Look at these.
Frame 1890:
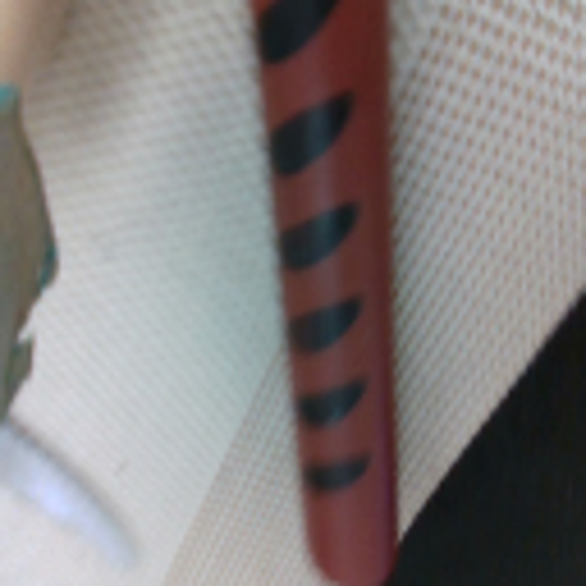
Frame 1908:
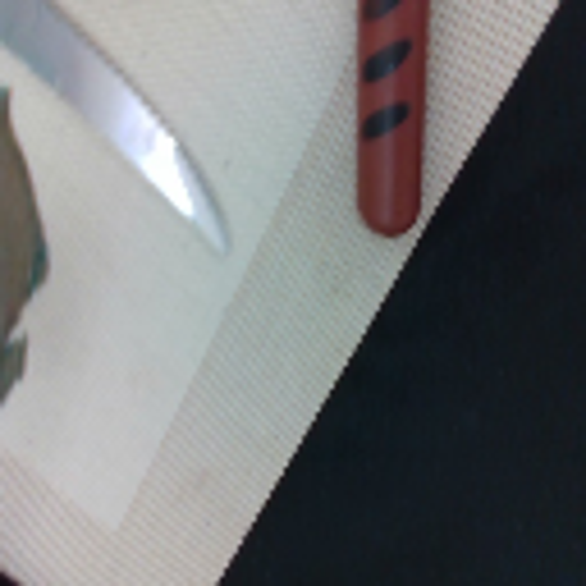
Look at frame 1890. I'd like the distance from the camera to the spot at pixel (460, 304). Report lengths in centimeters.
8.6 cm
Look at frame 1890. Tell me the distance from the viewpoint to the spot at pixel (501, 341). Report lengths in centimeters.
8.7 cm
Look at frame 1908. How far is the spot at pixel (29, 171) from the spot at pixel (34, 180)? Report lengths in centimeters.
0.2 cm
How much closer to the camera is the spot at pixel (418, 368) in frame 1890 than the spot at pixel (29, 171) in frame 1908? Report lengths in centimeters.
6.1 cm
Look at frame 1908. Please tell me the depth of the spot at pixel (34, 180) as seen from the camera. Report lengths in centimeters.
15.1 cm
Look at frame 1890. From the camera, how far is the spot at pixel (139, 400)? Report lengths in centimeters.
9.4 cm
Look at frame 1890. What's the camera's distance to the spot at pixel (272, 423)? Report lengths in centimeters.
9.5 cm
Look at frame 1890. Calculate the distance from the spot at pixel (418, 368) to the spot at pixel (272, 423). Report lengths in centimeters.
2.5 cm
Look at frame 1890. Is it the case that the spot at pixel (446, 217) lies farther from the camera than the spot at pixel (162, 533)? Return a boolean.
false
